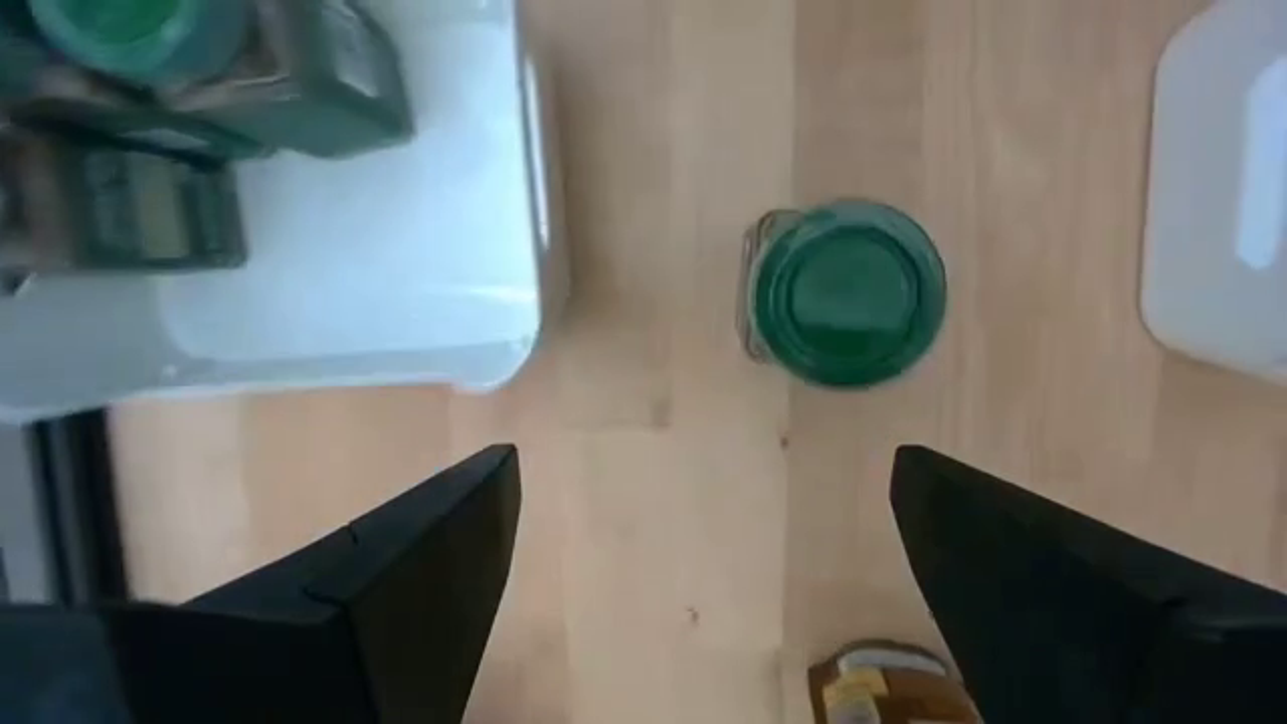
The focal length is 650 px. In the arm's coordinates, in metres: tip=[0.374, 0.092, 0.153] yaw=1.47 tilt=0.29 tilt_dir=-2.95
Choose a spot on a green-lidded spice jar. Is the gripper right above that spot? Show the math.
Green-lidded spice jar: at (847, 292)
Going straight down, the gripper lands at: (708, 387)
Offset right in the picture ≈ 0.032 m
Offset up in the picture ≈ 0.033 m
Picture right, in the arm's axes = (cos(yaw), sin(yaw)) = (cos(1.47), sin(1.47)) = (0.101, 0.995)
Picture up, in the arm's axes = (-sin(yaw), cos(yaw)) = (-0.995, 0.101)
Move = offset right · picture right + offset up · picture up = 0.032 · (0.101, 0.995) + 0.033 · (-0.995, 0.101) = (-0.030, 0.035) m
New position = tip + move = (0.374, 0.092) + (-0.030, 0.035) = (0.344, 0.127) m
Distance to move = √((-0.030)² + 0.035²) = 0.046 m
Lined up (within 0.02 m)? 0.046 ≥ 0.02, so no
